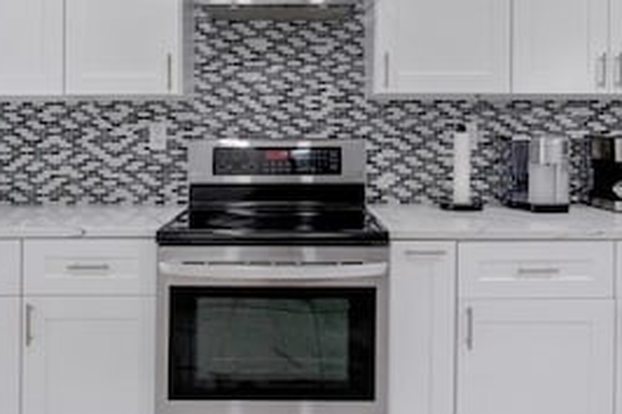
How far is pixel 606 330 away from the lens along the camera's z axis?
284cm

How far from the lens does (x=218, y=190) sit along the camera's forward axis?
3.22 m

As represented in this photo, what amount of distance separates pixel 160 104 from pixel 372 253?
128cm

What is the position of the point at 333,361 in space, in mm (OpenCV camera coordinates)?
(71, 490, 2782)

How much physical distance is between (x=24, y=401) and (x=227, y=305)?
748mm

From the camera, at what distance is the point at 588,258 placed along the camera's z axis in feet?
9.29

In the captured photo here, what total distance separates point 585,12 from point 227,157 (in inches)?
56.5

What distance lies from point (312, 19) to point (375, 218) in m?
0.91

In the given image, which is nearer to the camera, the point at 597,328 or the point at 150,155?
the point at 597,328

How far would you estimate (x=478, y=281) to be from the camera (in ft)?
9.28

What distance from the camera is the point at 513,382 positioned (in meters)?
2.85

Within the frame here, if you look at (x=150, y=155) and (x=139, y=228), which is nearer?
(x=139, y=228)

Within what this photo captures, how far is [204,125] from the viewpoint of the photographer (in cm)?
354

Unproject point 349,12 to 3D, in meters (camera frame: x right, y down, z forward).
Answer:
(0.15, -0.77, 3.33)

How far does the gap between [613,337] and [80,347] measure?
5.73 ft

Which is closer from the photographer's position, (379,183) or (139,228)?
(139,228)

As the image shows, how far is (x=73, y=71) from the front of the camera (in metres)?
3.13

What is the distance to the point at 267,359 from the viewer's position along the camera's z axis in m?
2.77

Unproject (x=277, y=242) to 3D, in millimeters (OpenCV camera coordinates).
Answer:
(-108, 108, 2730)

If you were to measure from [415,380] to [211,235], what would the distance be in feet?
2.69

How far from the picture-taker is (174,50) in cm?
313
